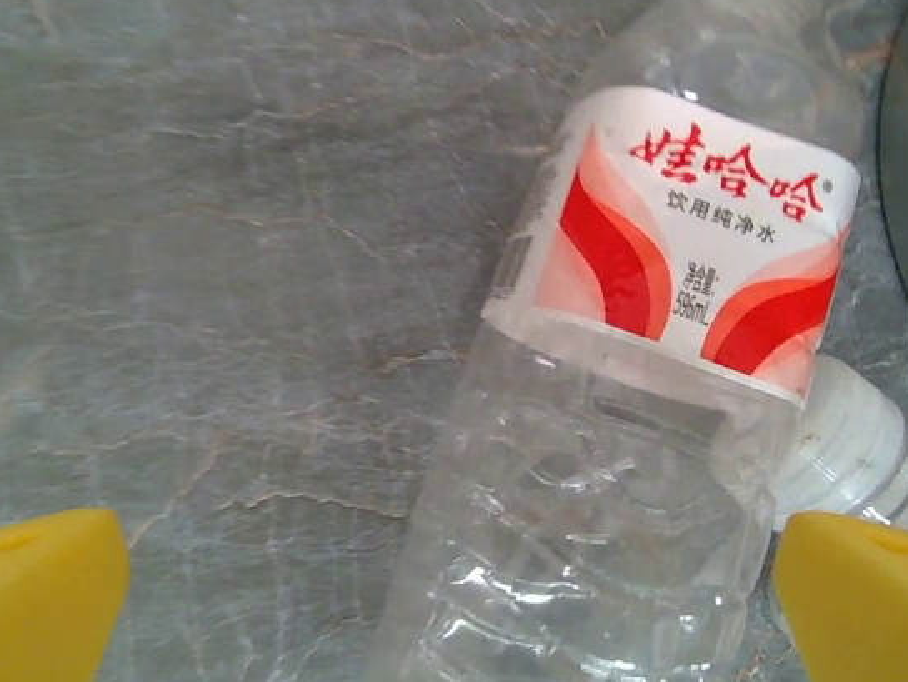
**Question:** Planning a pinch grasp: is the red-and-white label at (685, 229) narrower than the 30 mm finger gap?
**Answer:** No.

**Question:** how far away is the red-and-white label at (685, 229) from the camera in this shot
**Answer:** Roughly 120 mm from the viewpoint.

